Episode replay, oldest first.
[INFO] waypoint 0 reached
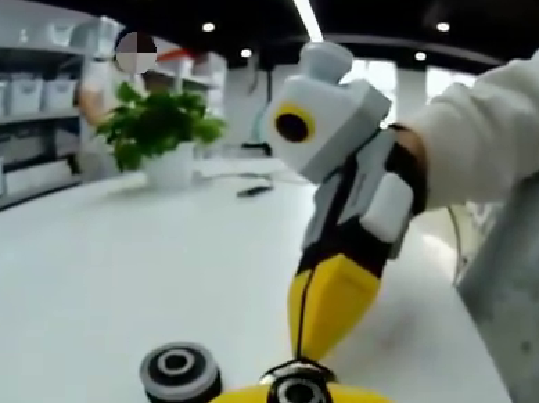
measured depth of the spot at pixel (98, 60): 209.1 cm
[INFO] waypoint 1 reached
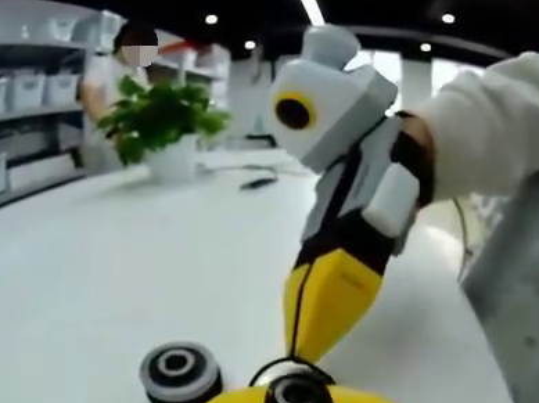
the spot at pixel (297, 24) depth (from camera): 418.6 cm
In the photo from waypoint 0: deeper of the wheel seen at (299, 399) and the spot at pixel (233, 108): the spot at pixel (233, 108)
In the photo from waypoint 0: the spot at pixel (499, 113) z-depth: 18.6 cm
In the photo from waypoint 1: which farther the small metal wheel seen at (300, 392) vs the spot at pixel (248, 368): the spot at pixel (248, 368)
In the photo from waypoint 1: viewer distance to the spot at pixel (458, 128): 18.1 cm
